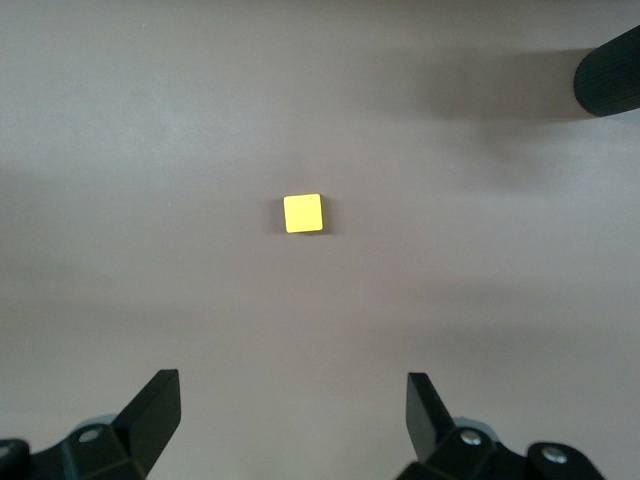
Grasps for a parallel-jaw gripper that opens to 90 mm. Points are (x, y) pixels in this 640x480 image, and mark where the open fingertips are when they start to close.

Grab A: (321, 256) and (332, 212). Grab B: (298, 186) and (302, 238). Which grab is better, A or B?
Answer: B

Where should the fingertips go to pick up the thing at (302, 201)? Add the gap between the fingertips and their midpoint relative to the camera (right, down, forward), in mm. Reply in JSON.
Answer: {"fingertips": [[280, 214], [328, 209]], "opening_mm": 70, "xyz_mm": [-25, -42, 556]}

